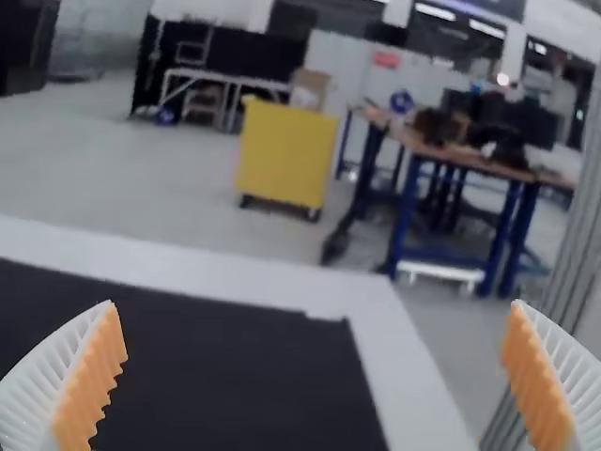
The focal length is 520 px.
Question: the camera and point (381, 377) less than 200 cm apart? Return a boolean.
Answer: true

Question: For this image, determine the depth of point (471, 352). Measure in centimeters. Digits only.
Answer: 261.0

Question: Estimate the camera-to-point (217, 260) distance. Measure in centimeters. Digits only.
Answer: 112.5

